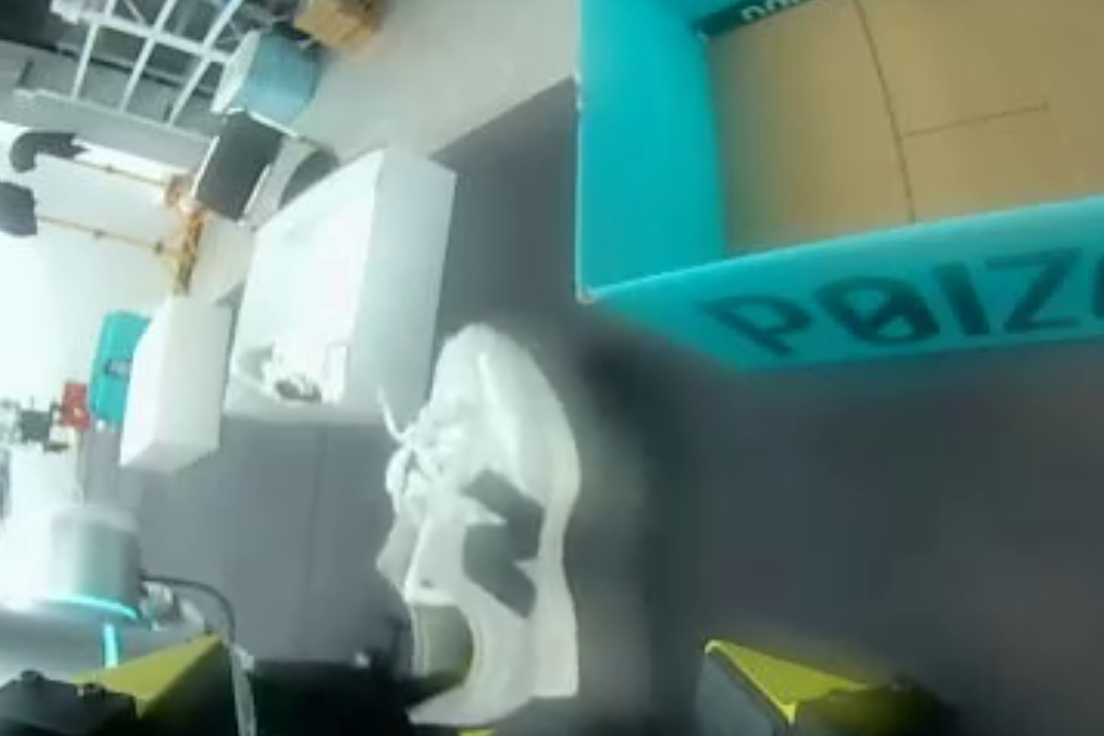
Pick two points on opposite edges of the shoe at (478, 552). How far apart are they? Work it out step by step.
Real size ≈ 28.3 cm
Endpoints: (476, 725), (482, 326)
Apparent size = √((482 − 476)² + (725 − 326)²) = 399 px
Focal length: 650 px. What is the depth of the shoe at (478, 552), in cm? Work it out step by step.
Depth = focal length × real size / apparent size = 650 × 28.3 / 399 = 46.1 cm
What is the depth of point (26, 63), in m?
3.664
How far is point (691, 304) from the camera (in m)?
0.299
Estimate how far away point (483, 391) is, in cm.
44.9
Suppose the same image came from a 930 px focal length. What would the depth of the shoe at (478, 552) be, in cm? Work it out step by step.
Depth = focal length × real size / apparent size = 930 × 28.3 / 399 = 66.0 cm
